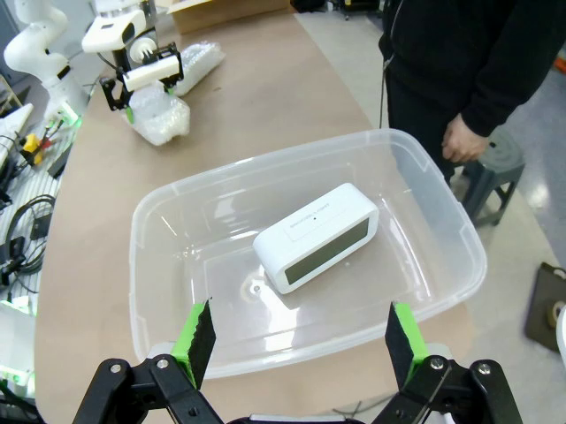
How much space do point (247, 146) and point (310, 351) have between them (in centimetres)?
35.7

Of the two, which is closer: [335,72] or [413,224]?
[413,224]

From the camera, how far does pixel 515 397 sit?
89.4 cm

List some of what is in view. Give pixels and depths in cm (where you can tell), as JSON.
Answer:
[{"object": "bare clock", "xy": [316, 234], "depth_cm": 32.0}, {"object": "clear bin", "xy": [442, 221]}]

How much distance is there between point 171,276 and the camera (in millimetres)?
372

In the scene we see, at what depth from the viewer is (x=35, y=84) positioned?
2.94 m

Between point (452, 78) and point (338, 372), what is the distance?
525 millimetres

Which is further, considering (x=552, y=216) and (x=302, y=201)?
(x=552, y=216)

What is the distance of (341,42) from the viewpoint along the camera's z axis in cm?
226.0

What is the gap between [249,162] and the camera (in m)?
0.34

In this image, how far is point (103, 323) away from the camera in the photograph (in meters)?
0.37

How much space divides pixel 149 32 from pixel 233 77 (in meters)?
0.27

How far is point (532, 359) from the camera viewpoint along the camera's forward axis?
0.95 meters

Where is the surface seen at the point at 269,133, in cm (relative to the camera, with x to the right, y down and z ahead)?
(-2.3, -14.2, 51.5)

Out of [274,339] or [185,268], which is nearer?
[274,339]

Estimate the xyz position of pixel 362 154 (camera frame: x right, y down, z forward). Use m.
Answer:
(0.092, -0.077, 0.361)

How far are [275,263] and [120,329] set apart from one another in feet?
0.76

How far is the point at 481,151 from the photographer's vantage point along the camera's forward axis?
0.56m
